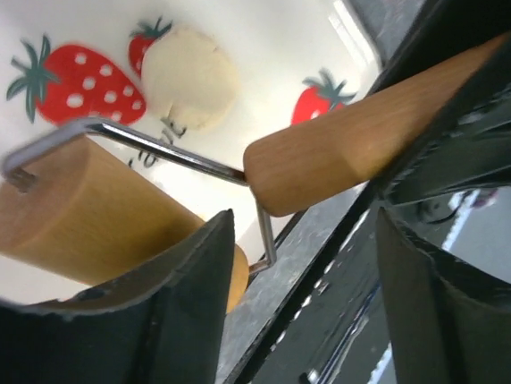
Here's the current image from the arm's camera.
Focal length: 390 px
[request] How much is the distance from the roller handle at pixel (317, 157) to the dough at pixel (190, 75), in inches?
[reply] About 5.6 in.
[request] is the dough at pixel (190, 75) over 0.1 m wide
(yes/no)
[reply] No.
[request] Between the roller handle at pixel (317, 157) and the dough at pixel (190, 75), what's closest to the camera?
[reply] The roller handle.
